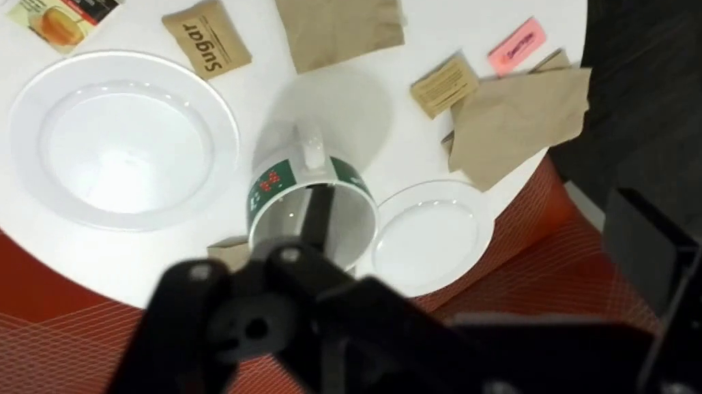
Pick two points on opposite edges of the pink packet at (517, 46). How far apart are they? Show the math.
Physical span ≈ 6.1 cm
Edges: (493, 68), (540, 27)
Span in the image = √((540 - 493)² + (68 - 27)²) = 62 px
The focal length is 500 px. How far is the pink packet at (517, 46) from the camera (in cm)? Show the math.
Distance from the camera = focal length × physical span / span in the image = 500 × 6.1 / 62 = 49.2 cm
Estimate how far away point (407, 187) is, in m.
0.57
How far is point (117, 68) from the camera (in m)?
0.41
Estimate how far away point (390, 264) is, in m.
0.63
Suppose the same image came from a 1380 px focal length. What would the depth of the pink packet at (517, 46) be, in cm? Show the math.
Distance from the camera = focal length × physical span / span in the image = 1380 × 6.1 / 62 = 135.8 cm
